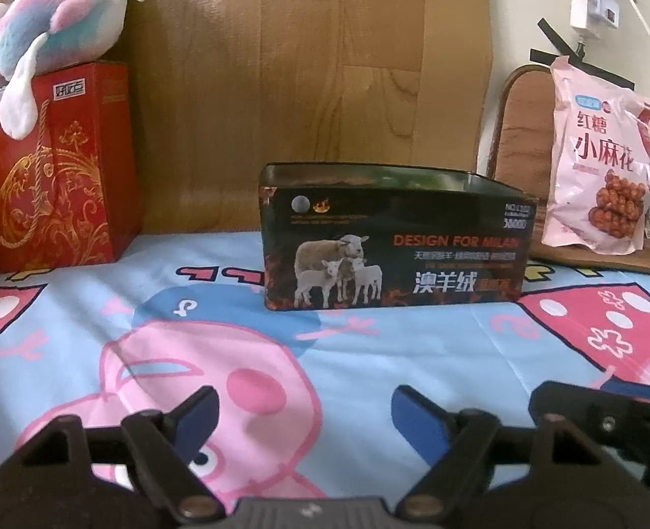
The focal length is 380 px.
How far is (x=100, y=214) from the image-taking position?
0.314 metres

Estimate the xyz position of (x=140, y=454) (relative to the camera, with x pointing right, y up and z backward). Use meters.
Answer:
(-0.039, -0.039, -0.065)

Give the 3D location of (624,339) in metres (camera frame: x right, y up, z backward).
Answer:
(0.242, -0.052, -0.229)

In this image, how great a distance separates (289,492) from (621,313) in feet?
1.053

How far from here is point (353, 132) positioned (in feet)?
1.394

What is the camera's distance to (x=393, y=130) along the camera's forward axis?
428 mm

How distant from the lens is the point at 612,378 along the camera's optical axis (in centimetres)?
19.0

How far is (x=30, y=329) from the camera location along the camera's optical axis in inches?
8.42

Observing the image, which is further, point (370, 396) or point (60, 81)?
point (60, 81)

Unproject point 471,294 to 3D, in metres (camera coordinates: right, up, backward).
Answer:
(0.111, -0.021, -0.272)

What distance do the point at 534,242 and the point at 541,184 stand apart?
9.7cm

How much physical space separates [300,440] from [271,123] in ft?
1.153

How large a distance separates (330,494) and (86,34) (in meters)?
0.394

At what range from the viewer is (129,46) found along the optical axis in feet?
1.124

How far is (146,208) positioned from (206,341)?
272 mm

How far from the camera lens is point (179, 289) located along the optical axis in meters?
0.279

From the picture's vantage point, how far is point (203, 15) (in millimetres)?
341

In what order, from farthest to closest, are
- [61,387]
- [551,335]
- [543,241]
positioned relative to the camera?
[543,241], [551,335], [61,387]

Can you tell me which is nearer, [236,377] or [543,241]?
[236,377]

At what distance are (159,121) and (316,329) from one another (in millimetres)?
317

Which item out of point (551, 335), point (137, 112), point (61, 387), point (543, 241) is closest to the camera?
point (61, 387)

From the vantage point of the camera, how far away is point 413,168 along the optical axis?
0.362 m

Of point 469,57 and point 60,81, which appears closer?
point 60,81
